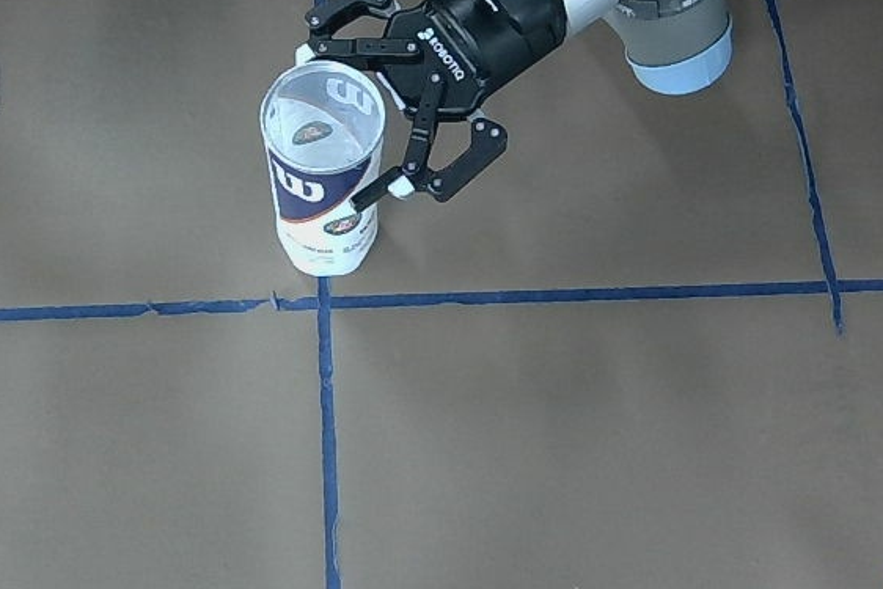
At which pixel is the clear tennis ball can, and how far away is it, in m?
(324, 121), 0.747 m
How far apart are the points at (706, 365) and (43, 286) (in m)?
0.51
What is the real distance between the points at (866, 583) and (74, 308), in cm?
60.8
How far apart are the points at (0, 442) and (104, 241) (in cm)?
16.5
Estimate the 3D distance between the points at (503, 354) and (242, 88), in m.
0.31
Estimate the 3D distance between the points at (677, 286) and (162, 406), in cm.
40.5
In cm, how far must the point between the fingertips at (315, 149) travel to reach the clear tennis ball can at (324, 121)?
6.0
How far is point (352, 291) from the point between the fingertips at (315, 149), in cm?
18.3
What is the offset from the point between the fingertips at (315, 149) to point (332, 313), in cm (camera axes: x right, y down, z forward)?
0.2, 12.2, 14.1
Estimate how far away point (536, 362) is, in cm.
82.0
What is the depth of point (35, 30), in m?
0.92
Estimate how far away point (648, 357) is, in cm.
83.0
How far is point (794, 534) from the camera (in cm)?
78.0
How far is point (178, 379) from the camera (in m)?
0.81
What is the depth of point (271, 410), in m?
0.80
